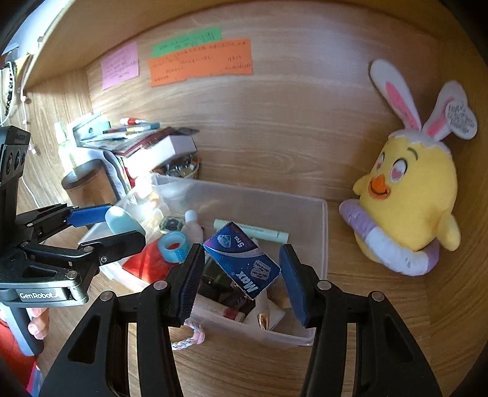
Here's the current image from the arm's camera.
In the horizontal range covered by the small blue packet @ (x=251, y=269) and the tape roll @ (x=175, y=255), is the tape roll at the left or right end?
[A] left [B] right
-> A
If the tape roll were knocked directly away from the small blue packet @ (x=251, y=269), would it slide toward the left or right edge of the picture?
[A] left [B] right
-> A
